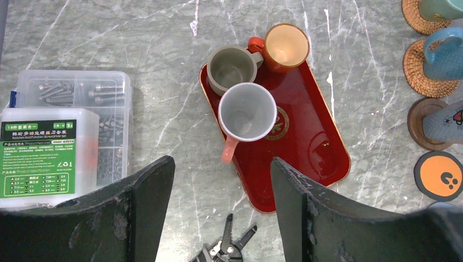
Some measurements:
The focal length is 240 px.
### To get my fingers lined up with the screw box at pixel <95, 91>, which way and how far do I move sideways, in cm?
17.2 cm left.

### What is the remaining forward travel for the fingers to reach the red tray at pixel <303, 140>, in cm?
~14.4 cm.

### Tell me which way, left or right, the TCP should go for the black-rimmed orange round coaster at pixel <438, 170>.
Right.

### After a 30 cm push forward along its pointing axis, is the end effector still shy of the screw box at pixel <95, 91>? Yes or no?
No.

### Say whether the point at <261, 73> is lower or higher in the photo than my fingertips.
Higher.

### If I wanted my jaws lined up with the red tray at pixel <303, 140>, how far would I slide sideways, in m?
0.118 m right.

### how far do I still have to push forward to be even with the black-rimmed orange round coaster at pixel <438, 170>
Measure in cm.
~11.8 cm.

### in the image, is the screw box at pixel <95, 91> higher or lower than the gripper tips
Higher.

